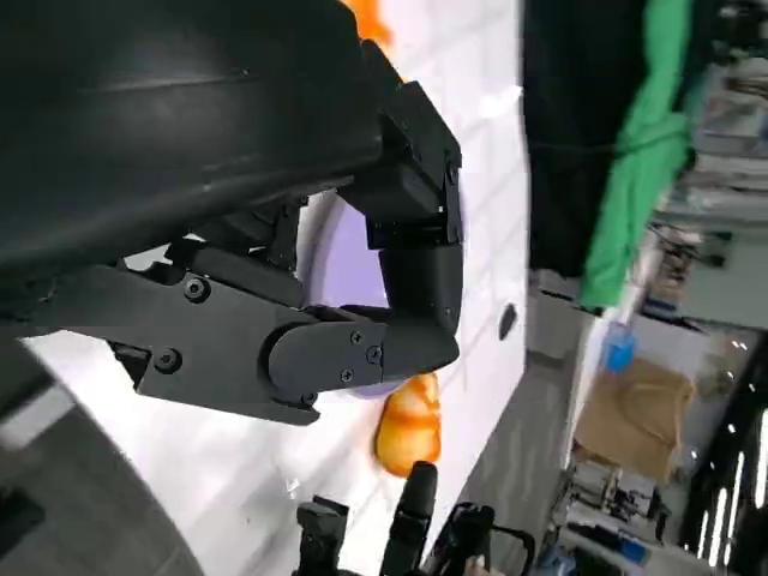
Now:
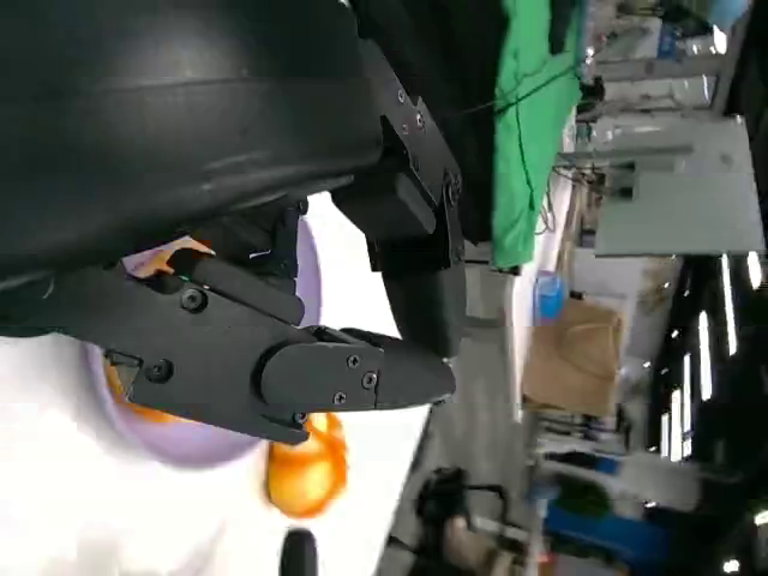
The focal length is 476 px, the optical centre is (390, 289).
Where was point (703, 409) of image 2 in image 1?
[750, 518]
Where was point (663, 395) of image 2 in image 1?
[705, 492]
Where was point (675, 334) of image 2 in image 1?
[731, 428]
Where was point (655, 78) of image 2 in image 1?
[752, 158]
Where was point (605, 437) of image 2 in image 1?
[635, 519]
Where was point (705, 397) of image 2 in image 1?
[757, 504]
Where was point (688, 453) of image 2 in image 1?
[726, 561]
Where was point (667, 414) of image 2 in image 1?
[709, 512]
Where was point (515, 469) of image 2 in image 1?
[535, 530]
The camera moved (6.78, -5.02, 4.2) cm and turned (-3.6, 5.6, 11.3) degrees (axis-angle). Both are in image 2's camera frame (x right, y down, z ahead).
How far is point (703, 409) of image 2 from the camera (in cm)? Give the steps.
Same point in image 1: (750, 518)
Lens distortion: small
Corrected for the turn = (750, 518) rotated by (3.6, -5.6, -11.3) degrees = (706, 405)
Parallax in y = 405 - 409 = -4 px, too small to triangulate
Estimated depth ≈ 434.4 cm
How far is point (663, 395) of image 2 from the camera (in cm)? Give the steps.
Same point in image 1: (705, 492)
Lens distortion: small
Corrected for the turn = (705, 492) rotated by (3.6, -5.6, -11.3) degrees = (664, 391)
Parallax in y = 391 - 395 = -4 px, too small to triangulate
Estimated depth ≈ 489.4 cm
